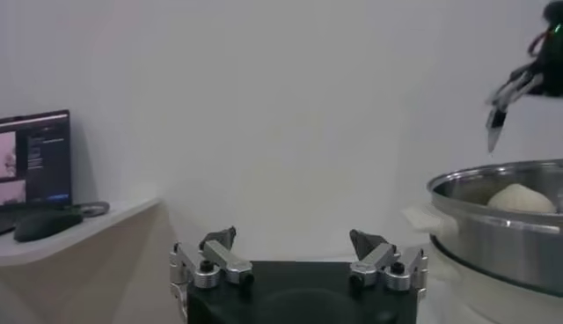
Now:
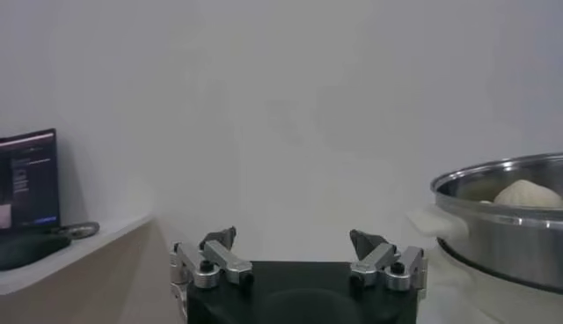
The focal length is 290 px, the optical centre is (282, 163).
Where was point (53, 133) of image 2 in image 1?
[67, 114]
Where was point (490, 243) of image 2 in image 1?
[478, 242]
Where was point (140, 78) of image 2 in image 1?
[152, 65]
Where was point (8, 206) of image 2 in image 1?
[22, 182]
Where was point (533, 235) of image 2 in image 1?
[519, 237]
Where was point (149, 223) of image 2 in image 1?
[156, 206]
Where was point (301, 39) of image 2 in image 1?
[312, 34]
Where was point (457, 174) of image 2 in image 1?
[454, 176]
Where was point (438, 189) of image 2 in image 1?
[434, 189]
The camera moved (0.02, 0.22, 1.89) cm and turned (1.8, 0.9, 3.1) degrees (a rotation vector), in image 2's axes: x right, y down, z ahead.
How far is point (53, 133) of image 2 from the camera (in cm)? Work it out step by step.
Same point in image 1: (67, 114)
Lens distortion: small
Corrected for the turn = (67, 114) rotated by (-1.8, -0.9, -3.1) degrees = (59, 135)
Parallax in x = 59 - 53 = 6 px, too small to triangulate
Depth ≈ 72.6 cm
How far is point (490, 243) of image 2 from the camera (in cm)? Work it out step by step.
Same point in image 1: (478, 242)
Lens distortion: small
Corrected for the turn = (478, 242) rotated by (-1.8, -0.9, -3.1) degrees = (477, 240)
Parallax in x = 477 - 490 = -13 px
Pixels from centre = 477 - 282 = 195 px
Depth = (focal length · move right - pixels from centre · move ahead) / parallax = (290 · 0.02 - 195 · 1.89) / (-13) = (5.8 - 368.55) / (-13) = -362.75 / (-13) = 27.9 cm
